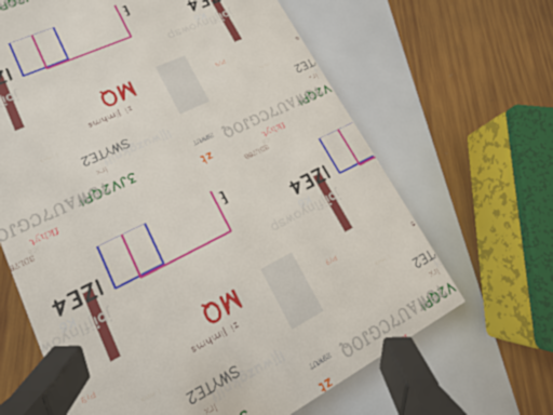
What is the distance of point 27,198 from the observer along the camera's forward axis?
13.7 centimetres

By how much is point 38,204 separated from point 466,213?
21.6cm

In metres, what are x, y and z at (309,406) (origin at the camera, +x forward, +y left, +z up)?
(0.147, -0.016, -0.094)

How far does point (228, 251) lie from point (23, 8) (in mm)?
163

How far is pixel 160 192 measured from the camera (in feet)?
0.466

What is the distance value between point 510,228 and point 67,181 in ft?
0.678

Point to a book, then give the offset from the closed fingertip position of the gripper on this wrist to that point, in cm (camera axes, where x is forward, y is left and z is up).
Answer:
[198,208], offset (5.7, 2.5, 4.1)

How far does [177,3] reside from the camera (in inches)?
6.48

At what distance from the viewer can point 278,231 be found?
142mm

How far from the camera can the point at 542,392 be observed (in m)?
0.157

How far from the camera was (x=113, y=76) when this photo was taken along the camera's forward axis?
153 millimetres

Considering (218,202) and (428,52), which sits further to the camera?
(428,52)

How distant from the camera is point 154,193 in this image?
142 millimetres

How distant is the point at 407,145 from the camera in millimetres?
180

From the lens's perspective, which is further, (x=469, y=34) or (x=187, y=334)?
(x=469, y=34)

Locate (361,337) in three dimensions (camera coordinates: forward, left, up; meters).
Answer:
(0.134, -0.037, -0.056)

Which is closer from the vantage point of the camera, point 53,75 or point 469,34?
point 53,75

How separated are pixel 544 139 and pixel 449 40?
0.307 ft
